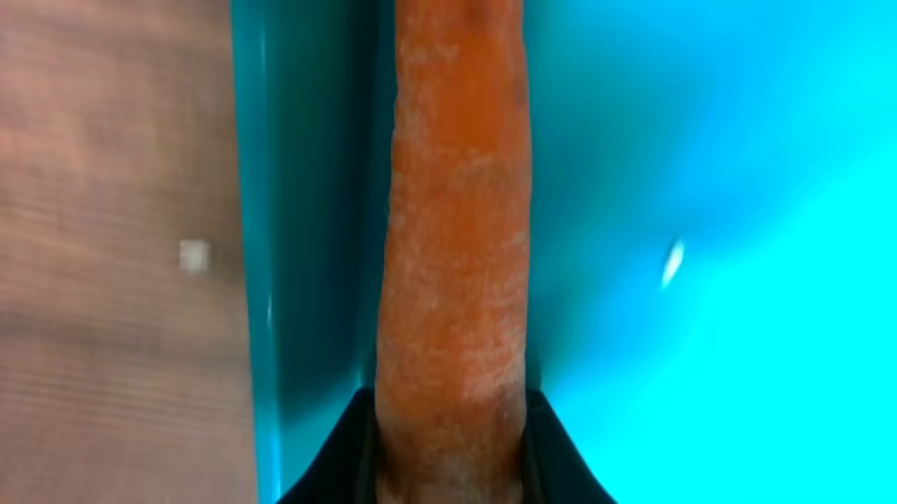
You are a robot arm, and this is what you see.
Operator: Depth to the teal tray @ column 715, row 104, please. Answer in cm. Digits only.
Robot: 7.1
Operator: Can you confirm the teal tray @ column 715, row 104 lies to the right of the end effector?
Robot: yes
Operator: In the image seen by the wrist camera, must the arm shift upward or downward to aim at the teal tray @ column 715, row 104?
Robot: up
